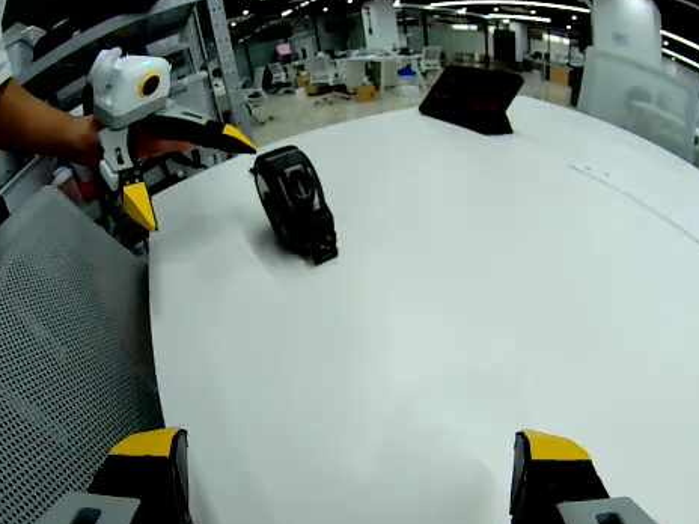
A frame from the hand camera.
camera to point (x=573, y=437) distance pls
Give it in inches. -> Maybe 4.9 inches.
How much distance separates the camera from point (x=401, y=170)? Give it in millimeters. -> Close to 397 millimeters.
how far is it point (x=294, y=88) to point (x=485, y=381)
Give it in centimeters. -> Best guess: 570.5 centimeters.
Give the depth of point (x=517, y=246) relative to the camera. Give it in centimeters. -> The depth is 25.4 centimeters.
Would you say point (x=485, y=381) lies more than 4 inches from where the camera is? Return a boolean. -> true
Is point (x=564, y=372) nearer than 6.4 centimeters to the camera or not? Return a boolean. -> false
